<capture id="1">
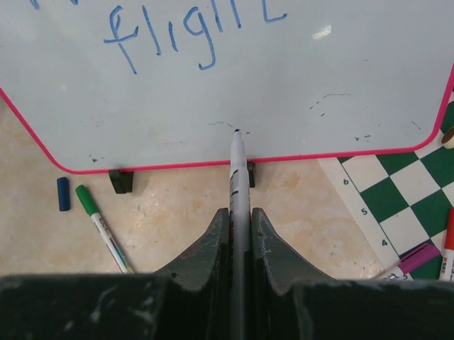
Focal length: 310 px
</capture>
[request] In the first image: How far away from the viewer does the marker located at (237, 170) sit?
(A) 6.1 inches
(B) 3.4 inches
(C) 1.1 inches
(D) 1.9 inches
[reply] (A)
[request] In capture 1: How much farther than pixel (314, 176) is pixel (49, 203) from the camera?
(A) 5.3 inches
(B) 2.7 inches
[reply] (B)
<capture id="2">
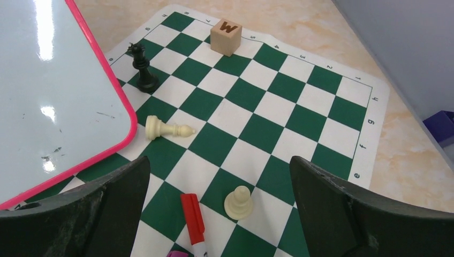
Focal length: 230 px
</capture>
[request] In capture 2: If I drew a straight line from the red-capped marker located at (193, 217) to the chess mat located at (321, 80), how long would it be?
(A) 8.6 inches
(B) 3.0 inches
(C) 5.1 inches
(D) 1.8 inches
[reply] (A)
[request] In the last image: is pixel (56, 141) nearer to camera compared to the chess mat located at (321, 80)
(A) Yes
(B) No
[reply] (A)
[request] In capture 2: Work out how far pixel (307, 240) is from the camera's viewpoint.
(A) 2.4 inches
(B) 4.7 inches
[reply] (B)
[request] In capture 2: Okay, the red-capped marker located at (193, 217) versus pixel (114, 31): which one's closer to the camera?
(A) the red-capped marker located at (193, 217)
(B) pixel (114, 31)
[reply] (A)
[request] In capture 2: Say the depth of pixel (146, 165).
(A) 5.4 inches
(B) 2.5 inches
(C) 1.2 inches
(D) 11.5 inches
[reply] (A)
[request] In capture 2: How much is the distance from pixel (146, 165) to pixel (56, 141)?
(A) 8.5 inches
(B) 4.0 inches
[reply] (B)
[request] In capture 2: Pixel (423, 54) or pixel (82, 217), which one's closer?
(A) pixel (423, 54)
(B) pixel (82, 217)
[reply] (B)
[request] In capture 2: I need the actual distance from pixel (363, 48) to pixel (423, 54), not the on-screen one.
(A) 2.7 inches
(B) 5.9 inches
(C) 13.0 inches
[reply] (A)
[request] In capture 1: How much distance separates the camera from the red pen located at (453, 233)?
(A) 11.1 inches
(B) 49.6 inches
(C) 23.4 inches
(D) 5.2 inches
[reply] (A)
